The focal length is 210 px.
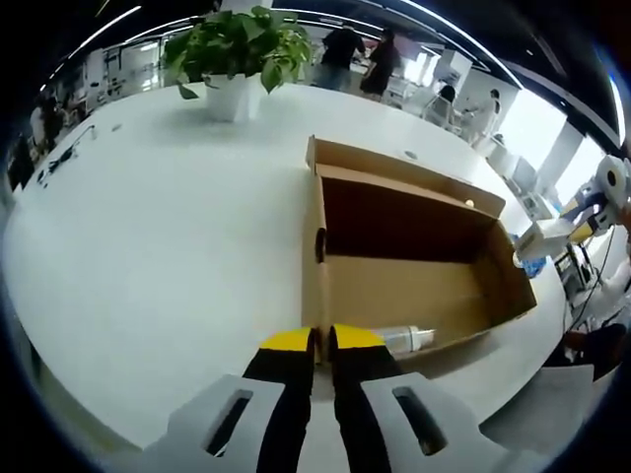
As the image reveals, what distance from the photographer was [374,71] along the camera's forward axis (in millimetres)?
1929

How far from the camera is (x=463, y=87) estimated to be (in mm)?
3740

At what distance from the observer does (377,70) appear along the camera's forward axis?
1.914 meters

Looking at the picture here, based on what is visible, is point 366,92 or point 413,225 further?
point 366,92

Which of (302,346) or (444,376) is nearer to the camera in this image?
(302,346)

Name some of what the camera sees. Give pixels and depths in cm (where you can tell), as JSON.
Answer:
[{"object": "open brown shoe box", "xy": [414, 266], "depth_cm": 25.8}, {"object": "carton", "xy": [540, 238]}, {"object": "potted plant", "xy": [237, 49]}, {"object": "clear bottle", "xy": [399, 340]}, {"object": "white table", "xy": [148, 227], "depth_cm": 20.6}]

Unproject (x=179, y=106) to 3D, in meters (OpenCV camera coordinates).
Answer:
(-0.475, -0.424, 0.470)

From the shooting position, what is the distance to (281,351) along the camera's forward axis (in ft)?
0.273

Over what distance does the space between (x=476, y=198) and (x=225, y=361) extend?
0.432 metres

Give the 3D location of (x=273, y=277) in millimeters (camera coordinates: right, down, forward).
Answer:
(-52, 45, 212)

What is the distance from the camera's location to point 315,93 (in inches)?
28.99

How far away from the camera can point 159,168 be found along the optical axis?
10.91 inches

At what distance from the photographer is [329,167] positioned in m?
0.325

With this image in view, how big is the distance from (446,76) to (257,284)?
4050 mm

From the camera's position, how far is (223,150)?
33.9 cm

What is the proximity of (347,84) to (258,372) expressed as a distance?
3219mm

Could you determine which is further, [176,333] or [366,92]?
[366,92]

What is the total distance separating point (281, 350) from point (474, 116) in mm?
3951
